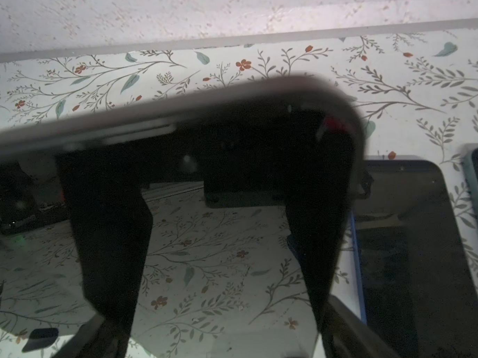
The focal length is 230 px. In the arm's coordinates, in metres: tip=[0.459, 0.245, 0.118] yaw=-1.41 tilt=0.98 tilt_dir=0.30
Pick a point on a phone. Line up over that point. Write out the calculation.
Phone: pixel (419, 303)
Going straight down, the gripper lands at: (247, 309)
Offset right in the picture ≈ 0.116 m
Offset up in the picture ≈ 0.002 m
Picture right, in the arm's axes = (cos(yaw), sin(yaw)) = (cos(-1.41), sin(-1.41)) = (0.160, -0.987)
Picture up, in the arm's axes = (-sin(yaw), cos(yaw)) = (0.987, 0.160)
Move = offset right · picture right + offset up · picture up = 0.116 · (0.160, -0.987) + 0.002 · (0.987, 0.160) = (0.021, -0.114) m
Goal = tip + move = (0.459, 0.245) + (0.021, -0.114) = (0.480, 0.131) m
Distance to move = √(0.021² + (-0.114)²) = 0.116 m
Already lined up (within 0.02 m)? 0.116 ≥ 0.02, so no
